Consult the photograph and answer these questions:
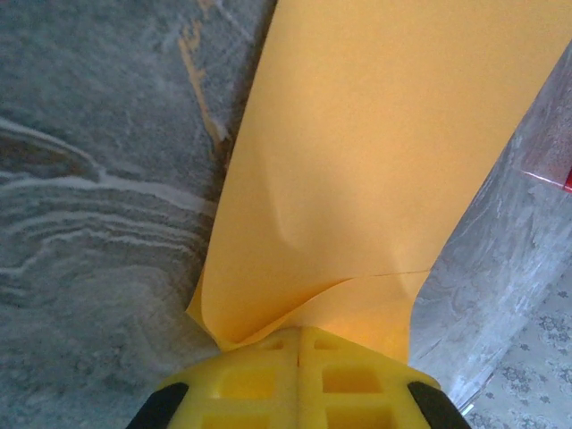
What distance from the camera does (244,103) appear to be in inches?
2.00

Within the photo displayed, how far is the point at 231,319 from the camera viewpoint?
0.235 feet

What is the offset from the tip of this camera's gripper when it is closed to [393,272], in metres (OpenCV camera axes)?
(0.031, -0.017, 0.016)

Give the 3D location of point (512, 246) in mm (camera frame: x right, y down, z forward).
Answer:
(136, 19, 213)

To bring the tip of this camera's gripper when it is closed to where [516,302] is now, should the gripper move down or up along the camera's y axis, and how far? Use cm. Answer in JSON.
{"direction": "down", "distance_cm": 5.3}

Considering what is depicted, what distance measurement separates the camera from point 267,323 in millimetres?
81

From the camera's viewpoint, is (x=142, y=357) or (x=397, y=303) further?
(x=397, y=303)

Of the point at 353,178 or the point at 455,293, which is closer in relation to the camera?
the point at 353,178

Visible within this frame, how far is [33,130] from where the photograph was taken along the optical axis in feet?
0.120

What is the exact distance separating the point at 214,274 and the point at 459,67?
70mm

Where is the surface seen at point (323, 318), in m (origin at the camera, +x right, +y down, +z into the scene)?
(0.009, 0.028, 0.095)

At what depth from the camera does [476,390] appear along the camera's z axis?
0.557 metres

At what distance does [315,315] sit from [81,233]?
2.47 inches

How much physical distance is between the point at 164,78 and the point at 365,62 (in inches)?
1.38

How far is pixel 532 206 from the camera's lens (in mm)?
196

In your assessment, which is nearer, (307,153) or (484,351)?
(307,153)

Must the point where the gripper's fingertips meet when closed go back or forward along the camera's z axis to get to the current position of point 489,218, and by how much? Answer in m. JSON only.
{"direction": "forward", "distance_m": 0.062}

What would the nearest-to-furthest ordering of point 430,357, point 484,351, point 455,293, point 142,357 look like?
point 142,357
point 455,293
point 430,357
point 484,351

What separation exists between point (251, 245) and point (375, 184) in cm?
3.3

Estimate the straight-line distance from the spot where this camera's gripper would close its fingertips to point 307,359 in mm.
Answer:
23

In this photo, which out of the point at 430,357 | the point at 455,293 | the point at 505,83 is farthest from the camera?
the point at 430,357

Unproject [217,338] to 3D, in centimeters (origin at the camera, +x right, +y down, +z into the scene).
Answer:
(-1.5, 2.5, 7.1)

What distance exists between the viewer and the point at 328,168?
0.068 metres

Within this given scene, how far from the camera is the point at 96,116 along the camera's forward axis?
0.040 meters

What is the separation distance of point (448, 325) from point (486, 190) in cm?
10.4

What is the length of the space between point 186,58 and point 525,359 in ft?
2.529

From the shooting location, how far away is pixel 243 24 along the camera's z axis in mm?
45
